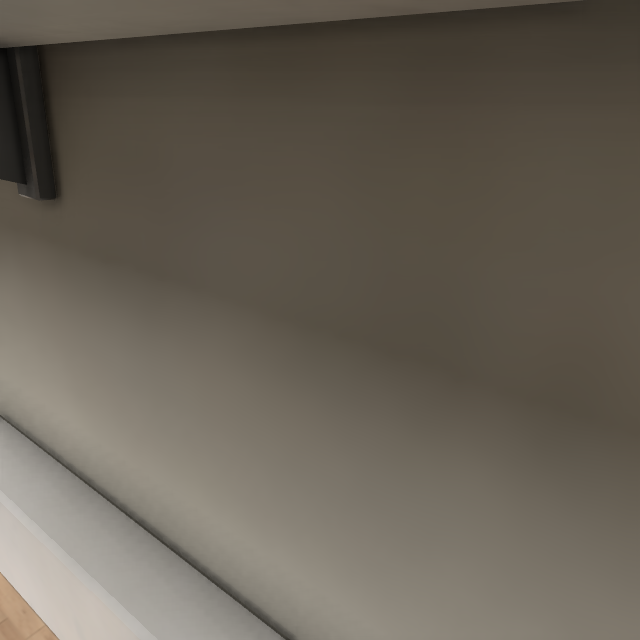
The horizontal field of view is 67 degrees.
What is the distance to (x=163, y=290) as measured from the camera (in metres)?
0.252

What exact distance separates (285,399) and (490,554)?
0.333 ft

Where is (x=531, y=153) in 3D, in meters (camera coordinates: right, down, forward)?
(0.059, -0.046, 0.135)

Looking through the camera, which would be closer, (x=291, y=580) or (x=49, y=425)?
(x=291, y=580)

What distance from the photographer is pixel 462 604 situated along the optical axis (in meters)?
0.191

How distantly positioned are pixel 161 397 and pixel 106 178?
0.405 feet

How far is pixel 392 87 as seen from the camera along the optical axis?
0.154m

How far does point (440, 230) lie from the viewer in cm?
15.7

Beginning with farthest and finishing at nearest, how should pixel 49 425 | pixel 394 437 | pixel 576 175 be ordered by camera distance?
pixel 49 425
pixel 394 437
pixel 576 175

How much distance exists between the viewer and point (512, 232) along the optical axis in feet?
0.472

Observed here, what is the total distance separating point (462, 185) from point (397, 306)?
0.047m

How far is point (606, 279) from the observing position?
13.3 cm

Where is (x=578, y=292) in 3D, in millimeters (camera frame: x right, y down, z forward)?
(73, -8, 138)

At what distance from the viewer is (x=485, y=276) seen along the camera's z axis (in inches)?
5.98

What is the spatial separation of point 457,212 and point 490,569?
0.130 m

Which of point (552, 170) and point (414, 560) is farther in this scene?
point (414, 560)

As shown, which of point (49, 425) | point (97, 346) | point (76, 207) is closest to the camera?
point (76, 207)

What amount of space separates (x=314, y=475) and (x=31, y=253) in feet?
0.815

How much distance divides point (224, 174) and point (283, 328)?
0.229 feet

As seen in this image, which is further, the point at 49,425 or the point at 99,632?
the point at 49,425

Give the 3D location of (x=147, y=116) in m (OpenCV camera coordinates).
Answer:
(-0.080, -0.094, 0.224)

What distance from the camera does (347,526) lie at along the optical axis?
218 mm

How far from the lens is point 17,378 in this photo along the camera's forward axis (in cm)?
40.1
